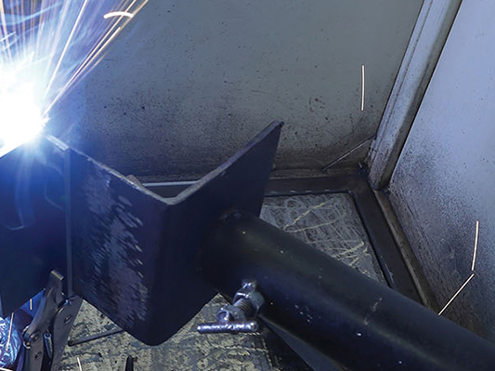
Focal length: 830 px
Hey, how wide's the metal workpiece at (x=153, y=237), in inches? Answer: Maybe 7.5 in.
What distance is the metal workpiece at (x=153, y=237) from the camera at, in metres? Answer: It's about 0.567 m away.
